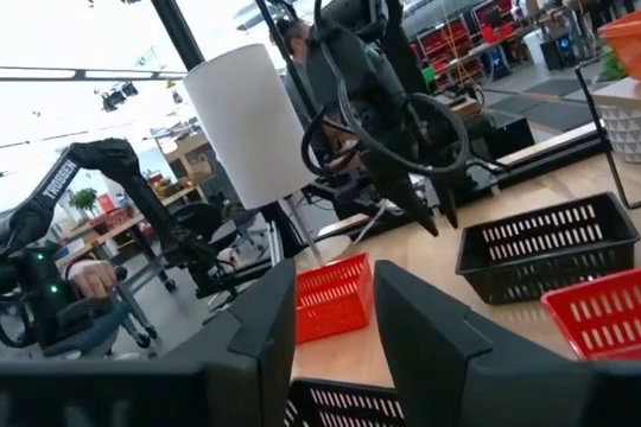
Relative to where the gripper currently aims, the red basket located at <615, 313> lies 8.5 in to the right and 4.3 in down.
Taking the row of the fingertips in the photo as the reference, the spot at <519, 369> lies below it.
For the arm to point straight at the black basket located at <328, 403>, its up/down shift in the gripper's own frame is 8.8 in down.
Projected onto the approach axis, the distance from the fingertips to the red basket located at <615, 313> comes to 5.3 in.
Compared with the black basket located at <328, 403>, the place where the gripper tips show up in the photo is higher.
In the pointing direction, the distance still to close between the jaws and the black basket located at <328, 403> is 6.4 in.
